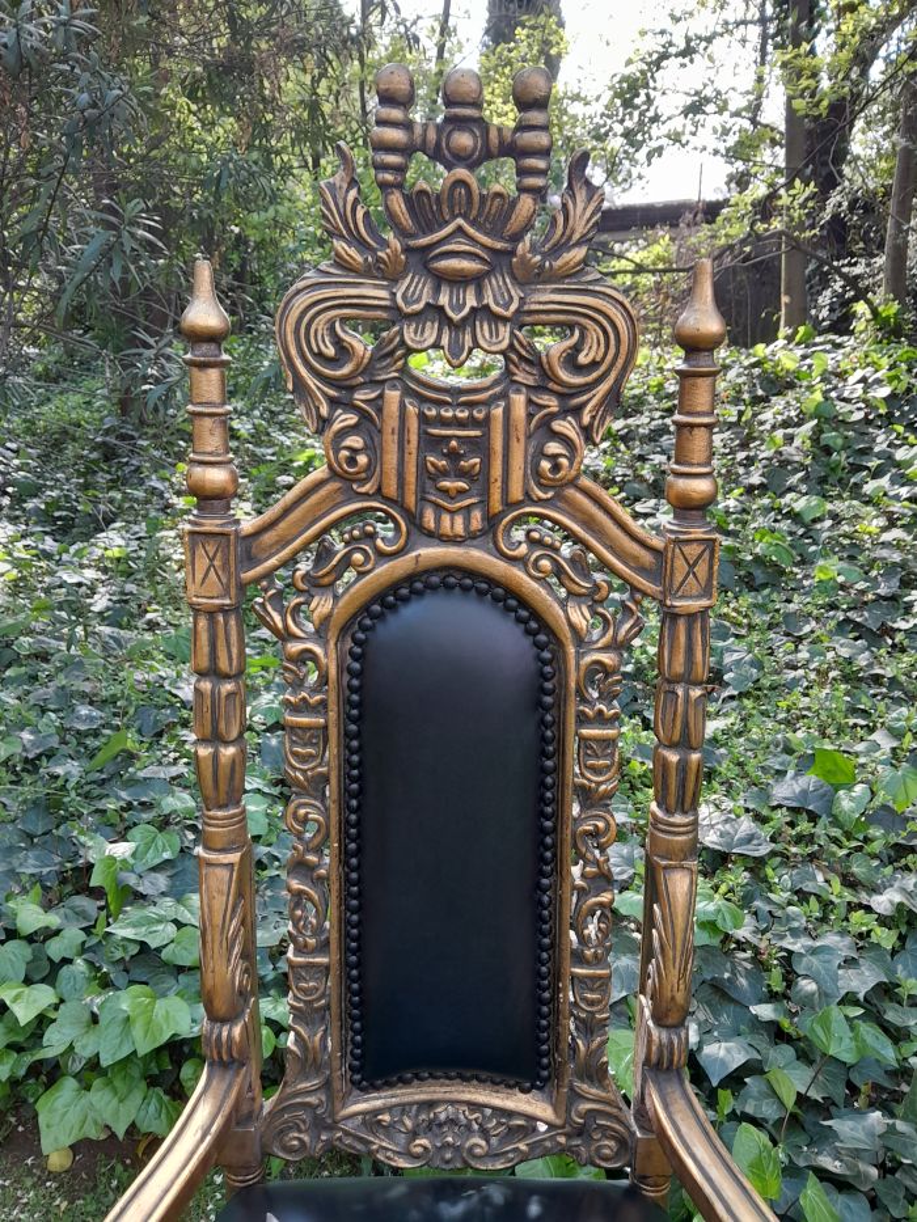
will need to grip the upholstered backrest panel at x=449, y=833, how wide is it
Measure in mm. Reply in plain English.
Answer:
Width-wise, the upholstered backrest panel at x=449, y=833 comes in at 205 millimeters.
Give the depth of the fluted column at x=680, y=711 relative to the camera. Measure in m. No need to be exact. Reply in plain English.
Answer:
The distance from the camera to the fluted column at x=680, y=711 is 1.46 meters.
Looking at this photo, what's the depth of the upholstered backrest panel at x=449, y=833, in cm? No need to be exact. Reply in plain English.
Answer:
Along the camera's viewing axis, the upholstered backrest panel at x=449, y=833 is 147 centimeters out.
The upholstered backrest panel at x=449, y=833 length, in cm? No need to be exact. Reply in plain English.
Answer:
The span of the upholstered backrest panel at x=449, y=833 along its longest direction is 51 centimeters.
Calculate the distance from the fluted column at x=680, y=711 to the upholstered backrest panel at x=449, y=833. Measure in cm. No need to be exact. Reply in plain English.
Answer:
From the fluted column at x=680, y=711 to the upholstered backrest panel at x=449, y=833 it is 26 centimeters.
